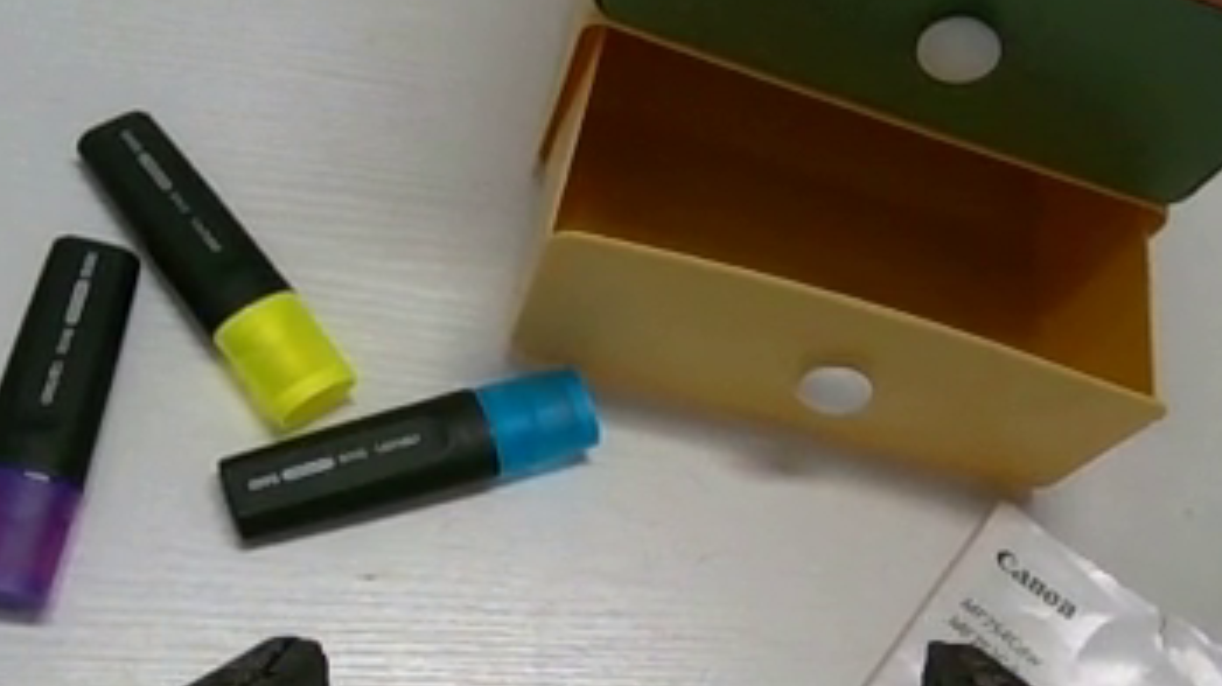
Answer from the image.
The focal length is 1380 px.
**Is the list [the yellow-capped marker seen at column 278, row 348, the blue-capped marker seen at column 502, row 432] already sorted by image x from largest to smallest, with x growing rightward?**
No

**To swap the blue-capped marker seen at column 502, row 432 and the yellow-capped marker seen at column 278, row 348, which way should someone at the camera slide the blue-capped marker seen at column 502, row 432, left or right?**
Left

